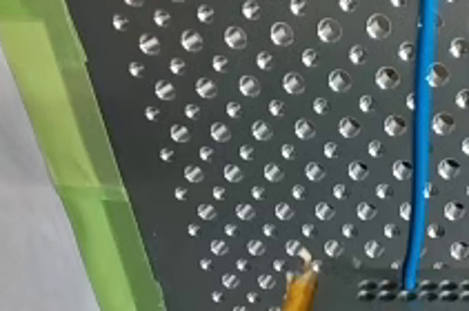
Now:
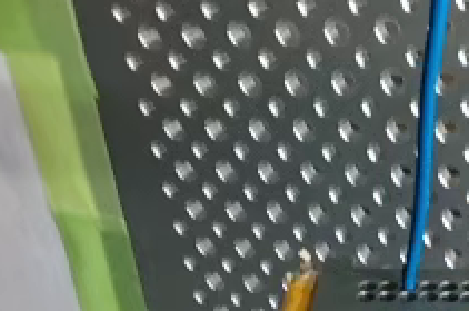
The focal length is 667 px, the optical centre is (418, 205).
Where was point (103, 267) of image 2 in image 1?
[108, 238]
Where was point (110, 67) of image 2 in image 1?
[99, 32]
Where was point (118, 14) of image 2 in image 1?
out of view
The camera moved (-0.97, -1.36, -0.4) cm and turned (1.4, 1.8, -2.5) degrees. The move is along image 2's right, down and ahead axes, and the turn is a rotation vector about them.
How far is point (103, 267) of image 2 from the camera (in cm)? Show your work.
Same point in image 1: (108, 238)
Lens distortion: small
With the camera's turn undone = (108, 238) rotated by (-1.4, -1.8, 2.5) degrees = (80, 241)
Parallax in y = 241 - 267 = -26 px
Pixels from centre = 241 - 205 = 36 px
Depth = (focal length × move down - pixels from centre × move ahead) / parallax = (667 × (-1.36) - 36 × (-0.4)) / (-26) = (-907.12 - (-14.4)) / (-26) = -892.72 / (-26) = 34.3 cm
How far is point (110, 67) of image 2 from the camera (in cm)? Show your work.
Same point in image 1: (99, 32)
Lens distortion: small
With the camera's turn undone = (99, 32) rotated by (-1.4, -1.8, 2.5) degrees = (83, 32)
Parallax in y = 32 - 67 = -35 px
Pixels from centre = 32 - 205 = -173 px
Depth = (focal length × move down - pixels from centre × move ahead) / parallax = (667 × (-1.36) - (-173) × (-0.4)) / (-35) = (-907.12 - 69.2) / (-35) = -976.32 / (-35) = 27.9 cm
